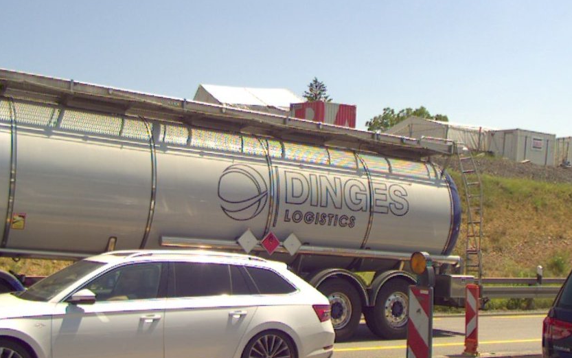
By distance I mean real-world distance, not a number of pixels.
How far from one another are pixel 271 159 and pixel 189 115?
1617 millimetres

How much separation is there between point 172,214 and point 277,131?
273cm

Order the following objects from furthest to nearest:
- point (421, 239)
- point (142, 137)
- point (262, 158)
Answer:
point (421, 239), point (262, 158), point (142, 137)

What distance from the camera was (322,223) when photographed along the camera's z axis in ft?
38.0

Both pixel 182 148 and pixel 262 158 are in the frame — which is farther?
pixel 262 158

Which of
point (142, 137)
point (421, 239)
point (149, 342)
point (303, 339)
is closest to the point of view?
point (149, 342)

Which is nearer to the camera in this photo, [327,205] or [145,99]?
[145,99]

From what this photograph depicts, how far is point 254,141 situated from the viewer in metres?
11.3

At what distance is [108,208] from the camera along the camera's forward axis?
31.7 feet

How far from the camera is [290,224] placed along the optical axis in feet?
37.2

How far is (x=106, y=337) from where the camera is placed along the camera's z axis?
637 cm

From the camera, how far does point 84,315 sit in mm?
6303

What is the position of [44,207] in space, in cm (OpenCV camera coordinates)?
(-339, 38, 925)

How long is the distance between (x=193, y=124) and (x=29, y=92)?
2515 millimetres

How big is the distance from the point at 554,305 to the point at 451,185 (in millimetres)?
9115

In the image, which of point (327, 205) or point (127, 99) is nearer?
point (127, 99)

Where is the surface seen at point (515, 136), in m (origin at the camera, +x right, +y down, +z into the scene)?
(16.81, -2.91, 52.16)

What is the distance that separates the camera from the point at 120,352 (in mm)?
6454

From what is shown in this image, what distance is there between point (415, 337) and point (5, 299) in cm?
396

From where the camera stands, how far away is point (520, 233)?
28.6m

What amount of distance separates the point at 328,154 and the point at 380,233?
1.68 meters

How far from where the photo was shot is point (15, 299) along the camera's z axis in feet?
21.0

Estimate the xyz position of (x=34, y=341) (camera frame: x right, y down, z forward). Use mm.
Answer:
(-2338, 1444, 6012)
